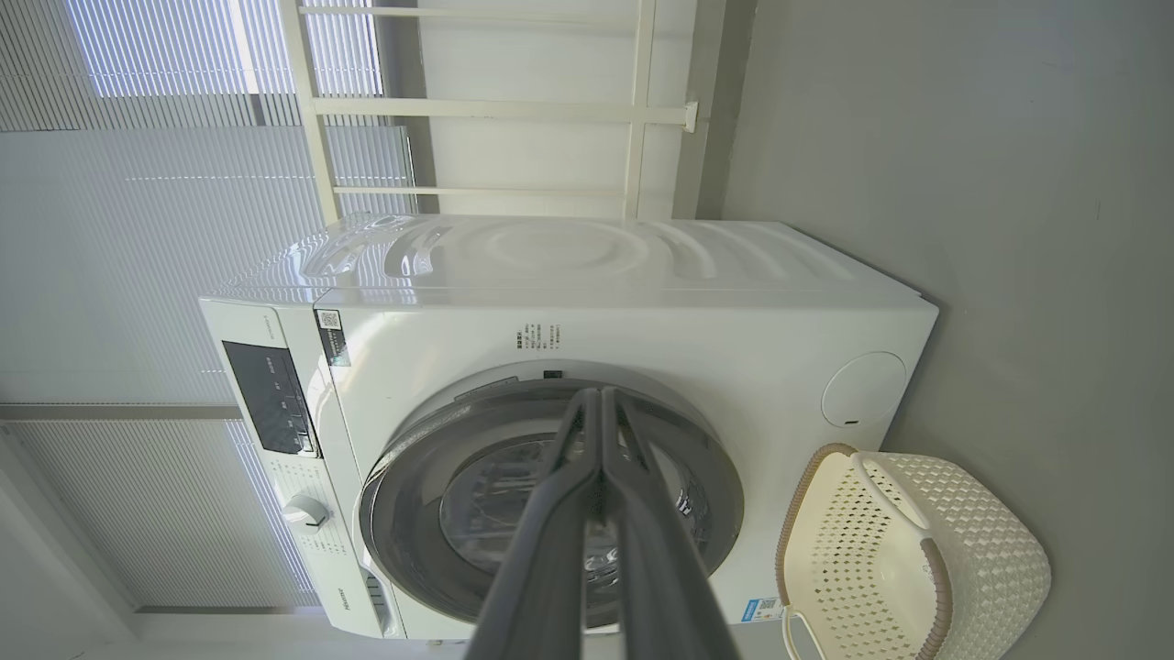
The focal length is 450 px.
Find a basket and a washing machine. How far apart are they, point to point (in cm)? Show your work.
Basket: at (911, 566), depth: about 55.0 cm
Washing machine: at (417, 333), depth: about 43.4 cm
Offset in the image plane: about 63.9 cm
Depth offset = 55.0 - 43.4 = 11.6 cm
Straight-line distance = sqrt(offset in the image plane^2 + depth offset^2) = sqrt(63.9^2 + 11.6^2) = 64.9 cm
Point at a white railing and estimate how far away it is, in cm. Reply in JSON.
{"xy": [637, 115], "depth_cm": 108.6}
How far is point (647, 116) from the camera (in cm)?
109.6
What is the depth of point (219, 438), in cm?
150.7
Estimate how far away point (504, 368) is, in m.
0.47
